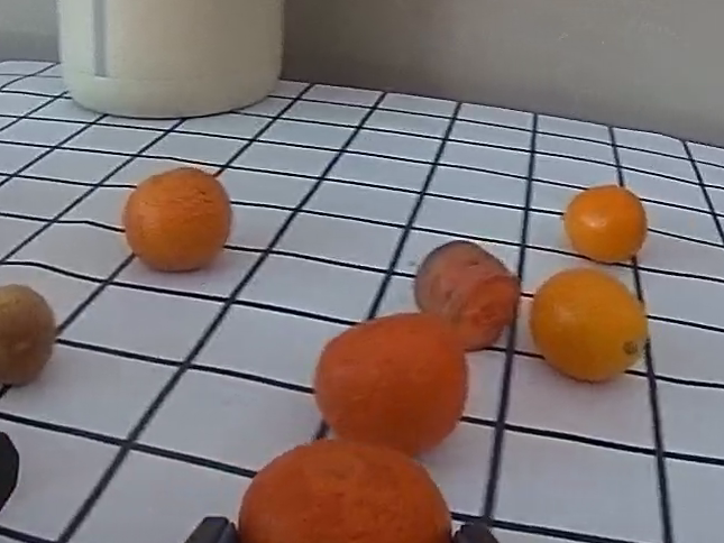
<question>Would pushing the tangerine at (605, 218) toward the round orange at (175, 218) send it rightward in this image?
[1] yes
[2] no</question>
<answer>2</answer>
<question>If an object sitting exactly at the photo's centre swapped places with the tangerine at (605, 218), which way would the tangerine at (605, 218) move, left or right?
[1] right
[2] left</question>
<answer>2</answer>
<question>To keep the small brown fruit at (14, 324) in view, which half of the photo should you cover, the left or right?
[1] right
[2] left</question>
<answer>1</answer>
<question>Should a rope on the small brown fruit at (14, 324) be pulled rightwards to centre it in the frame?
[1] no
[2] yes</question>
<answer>2</answer>
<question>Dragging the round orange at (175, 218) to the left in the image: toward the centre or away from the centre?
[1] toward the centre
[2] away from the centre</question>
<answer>2</answer>
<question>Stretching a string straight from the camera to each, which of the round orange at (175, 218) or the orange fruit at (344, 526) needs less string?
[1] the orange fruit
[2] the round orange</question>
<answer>1</answer>
